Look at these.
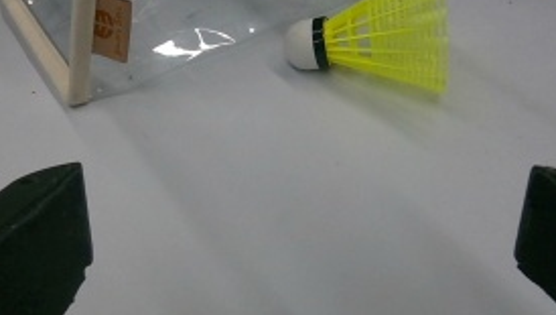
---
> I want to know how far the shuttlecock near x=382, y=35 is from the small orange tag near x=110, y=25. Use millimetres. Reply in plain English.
The distance is about 128mm.
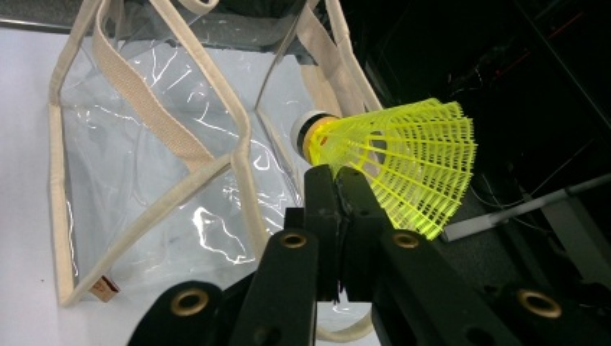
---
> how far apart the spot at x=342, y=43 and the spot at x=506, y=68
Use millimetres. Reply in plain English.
Roughly 1683mm.
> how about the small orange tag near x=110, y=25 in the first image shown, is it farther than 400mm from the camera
nope
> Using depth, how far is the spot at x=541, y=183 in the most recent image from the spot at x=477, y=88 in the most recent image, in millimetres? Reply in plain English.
I'd say 558mm.
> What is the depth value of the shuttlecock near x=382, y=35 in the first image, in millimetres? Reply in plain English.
Looks like 210mm.
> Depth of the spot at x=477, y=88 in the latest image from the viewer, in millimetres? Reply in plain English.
1626mm or so.
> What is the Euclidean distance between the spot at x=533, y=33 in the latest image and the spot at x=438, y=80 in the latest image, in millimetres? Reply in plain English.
It comes to 676mm.
